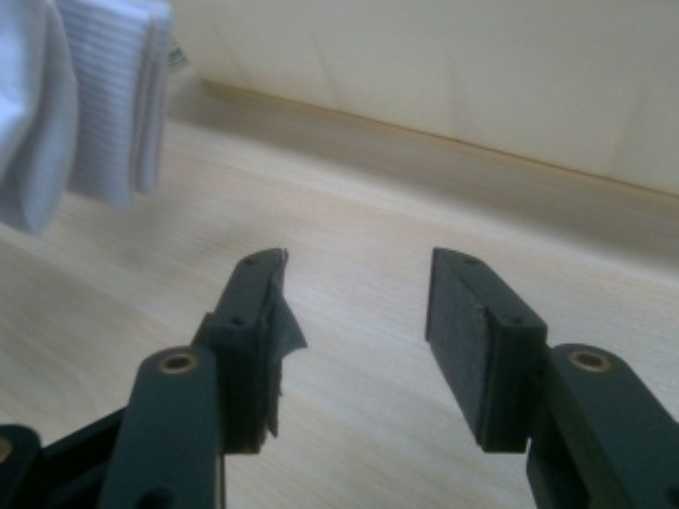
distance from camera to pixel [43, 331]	200 mm.
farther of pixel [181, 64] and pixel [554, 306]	Pixel [181, 64].
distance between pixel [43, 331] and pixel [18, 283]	38 mm.
